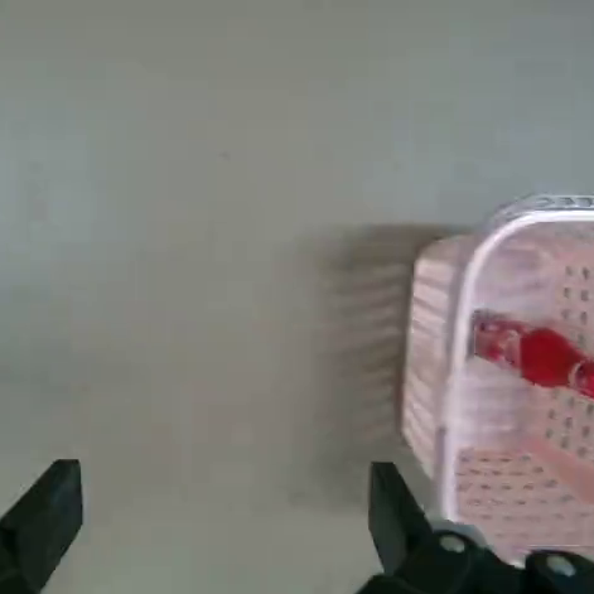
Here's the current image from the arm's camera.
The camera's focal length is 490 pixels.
Estimate how much forward motion is left before the fingertips draw level with the red bottle. Round it. Tell me briefly. -> Approx. 25 centimeters.
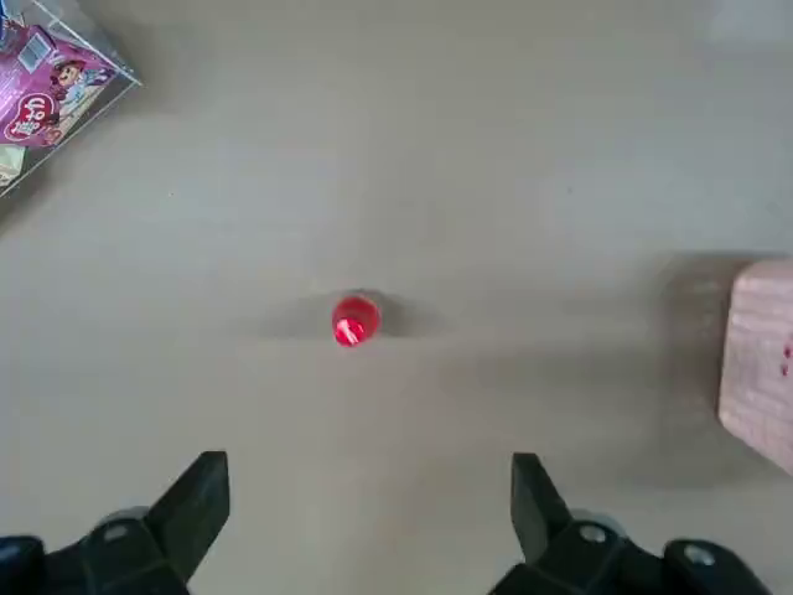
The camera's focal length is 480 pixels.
Estimate how much forward motion is left before the fingertips draw level with the red bottle. Round it. Tell me briefly. -> Approx. 35 centimeters.
